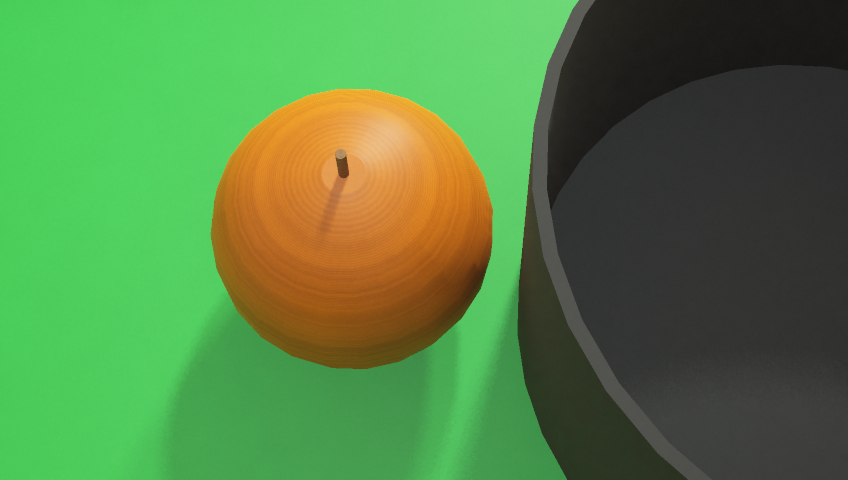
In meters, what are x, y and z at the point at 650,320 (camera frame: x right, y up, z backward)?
(0.062, -0.022, -0.334)

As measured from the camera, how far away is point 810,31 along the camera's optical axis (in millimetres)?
347

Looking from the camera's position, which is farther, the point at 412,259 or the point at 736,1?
the point at 736,1

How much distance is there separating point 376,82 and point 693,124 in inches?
3.71

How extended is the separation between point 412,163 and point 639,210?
8.7 cm

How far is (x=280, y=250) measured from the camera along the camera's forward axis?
0.282 meters

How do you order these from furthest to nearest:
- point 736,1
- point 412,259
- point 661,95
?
point 661,95 → point 736,1 → point 412,259

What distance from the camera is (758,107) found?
0.358 meters

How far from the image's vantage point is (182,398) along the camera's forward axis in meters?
0.331

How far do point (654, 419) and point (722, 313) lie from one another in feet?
0.118

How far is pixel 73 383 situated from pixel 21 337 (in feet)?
0.067

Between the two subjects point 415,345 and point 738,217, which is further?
point 738,217

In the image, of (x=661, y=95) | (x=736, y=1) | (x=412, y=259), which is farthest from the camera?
(x=661, y=95)

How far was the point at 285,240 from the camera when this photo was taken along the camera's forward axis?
11.10 inches

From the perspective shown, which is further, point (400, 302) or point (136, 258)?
point (136, 258)

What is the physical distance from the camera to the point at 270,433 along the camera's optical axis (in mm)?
327

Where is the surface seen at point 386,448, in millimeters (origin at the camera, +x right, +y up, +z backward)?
(-10, -55, -325)

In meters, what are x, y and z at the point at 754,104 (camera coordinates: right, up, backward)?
(0.097, 0.040, -0.359)

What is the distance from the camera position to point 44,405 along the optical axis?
33.1 cm

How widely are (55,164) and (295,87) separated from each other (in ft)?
0.242

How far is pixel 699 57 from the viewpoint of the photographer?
0.350 m

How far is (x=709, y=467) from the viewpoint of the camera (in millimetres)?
318

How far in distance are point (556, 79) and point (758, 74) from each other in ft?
0.415
